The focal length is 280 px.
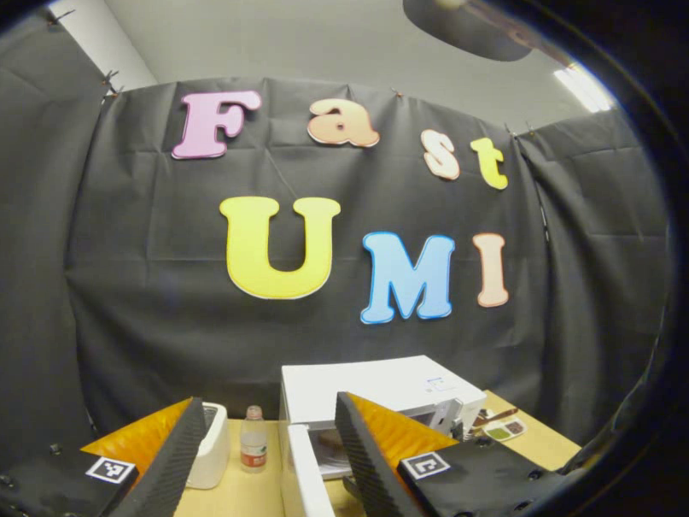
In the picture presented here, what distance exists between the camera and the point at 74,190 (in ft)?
1.70

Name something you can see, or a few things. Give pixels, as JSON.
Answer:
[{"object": "open door", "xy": [310, 502]}]

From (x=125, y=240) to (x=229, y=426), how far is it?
0.72 metres

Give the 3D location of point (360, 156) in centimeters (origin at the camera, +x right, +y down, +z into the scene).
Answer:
(7.4, -39.2, 88.3)

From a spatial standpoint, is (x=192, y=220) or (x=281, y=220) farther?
(x=281, y=220)

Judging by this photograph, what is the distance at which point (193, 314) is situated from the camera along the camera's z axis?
0.64 m

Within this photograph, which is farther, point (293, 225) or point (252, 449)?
point (293, 225)

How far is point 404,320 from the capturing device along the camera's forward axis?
86.3cm

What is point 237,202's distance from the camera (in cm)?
72.9

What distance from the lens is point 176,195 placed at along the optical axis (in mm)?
669

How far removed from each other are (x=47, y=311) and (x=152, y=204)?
48.7 cm

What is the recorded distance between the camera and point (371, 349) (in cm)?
82.0

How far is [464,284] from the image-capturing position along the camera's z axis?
958 millimetres

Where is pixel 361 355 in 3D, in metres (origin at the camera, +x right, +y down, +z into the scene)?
(0.067, 0.339, 0.806)

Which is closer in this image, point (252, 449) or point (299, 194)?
point (252, 449)

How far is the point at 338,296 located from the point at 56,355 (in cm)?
87.6

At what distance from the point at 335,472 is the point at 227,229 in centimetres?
77.8

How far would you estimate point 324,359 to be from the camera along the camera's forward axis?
762mm
